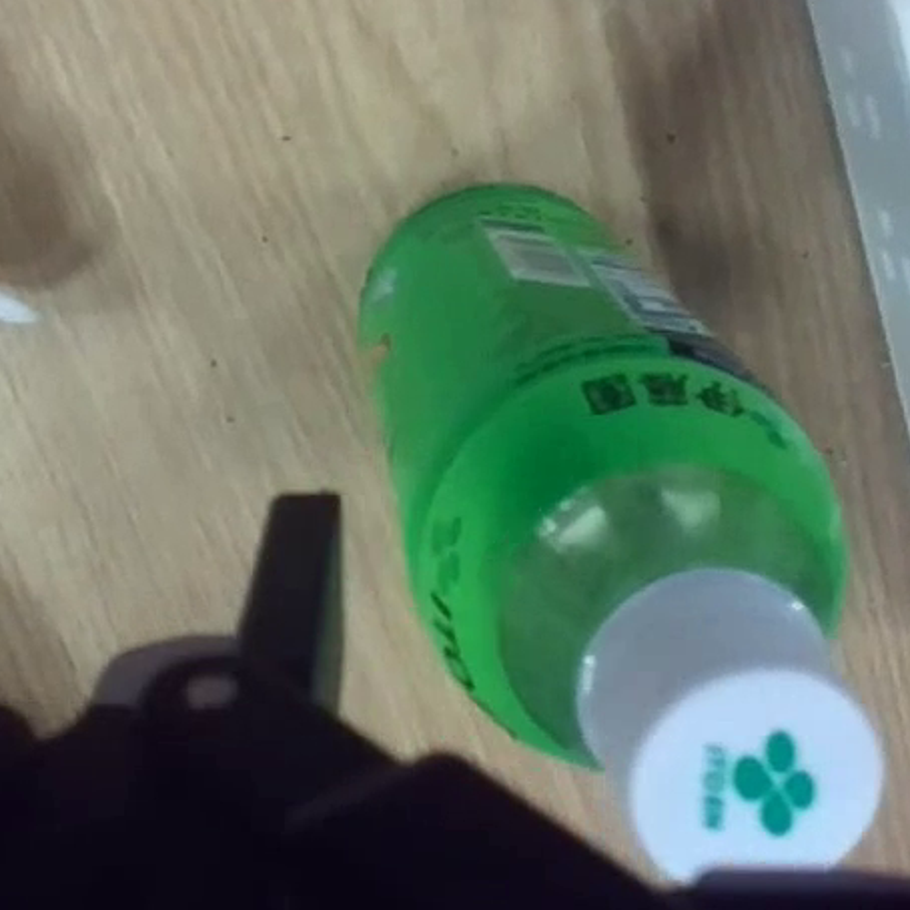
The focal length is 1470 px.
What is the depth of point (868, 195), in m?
0.356
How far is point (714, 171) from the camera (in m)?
0.371
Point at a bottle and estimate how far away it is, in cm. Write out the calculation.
Position in the image: (614, 484)
Endpoints: (412, 577), (831, 486)
Apparent size = √((831 - 412)² + (577 - 486)²) = 429 px
Real size ≈ 6.3 cm
Depth = focal length × real size / apparent size = 1470 × 6.3 / 429 = 21.6 cm
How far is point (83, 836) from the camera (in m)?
0.110
